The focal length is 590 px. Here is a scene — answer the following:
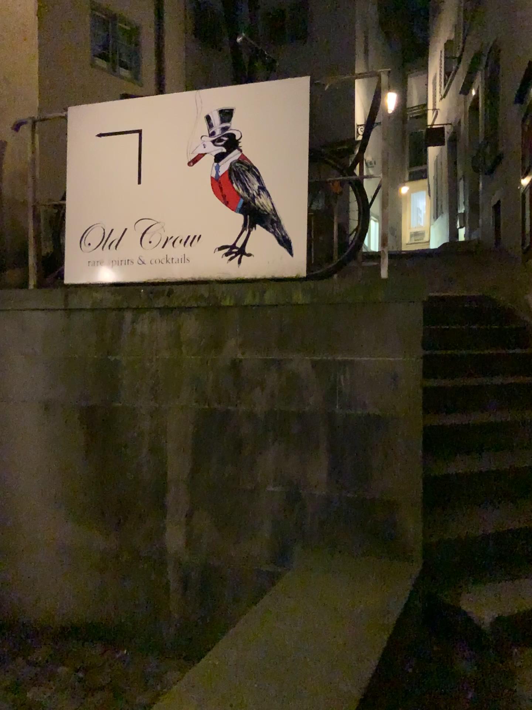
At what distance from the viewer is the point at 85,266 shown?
2.95m

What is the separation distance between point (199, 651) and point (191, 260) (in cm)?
181

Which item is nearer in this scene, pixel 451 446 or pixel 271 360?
pixel 271 360

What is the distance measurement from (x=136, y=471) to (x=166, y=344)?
634mm

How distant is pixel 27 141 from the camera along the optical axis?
3209 millimetres

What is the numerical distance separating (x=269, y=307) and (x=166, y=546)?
4.01 ft

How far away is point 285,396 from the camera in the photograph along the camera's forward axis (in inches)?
103

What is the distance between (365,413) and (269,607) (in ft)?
2.89

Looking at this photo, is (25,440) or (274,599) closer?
(274,599)

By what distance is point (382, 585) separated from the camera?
223 cm

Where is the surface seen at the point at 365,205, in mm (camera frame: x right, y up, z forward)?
(481, 676, 2807)

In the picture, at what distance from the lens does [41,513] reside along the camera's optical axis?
299 cm

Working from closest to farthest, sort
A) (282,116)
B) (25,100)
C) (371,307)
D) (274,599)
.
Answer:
(274,599), (371,307), (282,116), (25,100)

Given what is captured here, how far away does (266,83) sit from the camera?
274 cm

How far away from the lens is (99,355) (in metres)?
2.87

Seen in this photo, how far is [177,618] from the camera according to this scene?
9.16ft

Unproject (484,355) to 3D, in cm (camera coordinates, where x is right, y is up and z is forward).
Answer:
(162, -6, 433)

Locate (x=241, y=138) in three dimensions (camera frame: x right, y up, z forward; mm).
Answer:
(-110, 965, 2730)

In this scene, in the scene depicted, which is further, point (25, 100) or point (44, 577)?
point (25, 100)

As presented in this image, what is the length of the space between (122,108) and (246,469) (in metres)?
1.86

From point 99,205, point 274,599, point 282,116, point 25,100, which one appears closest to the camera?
point 274,599

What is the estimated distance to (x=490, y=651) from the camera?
2230 mm

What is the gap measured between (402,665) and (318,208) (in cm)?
194
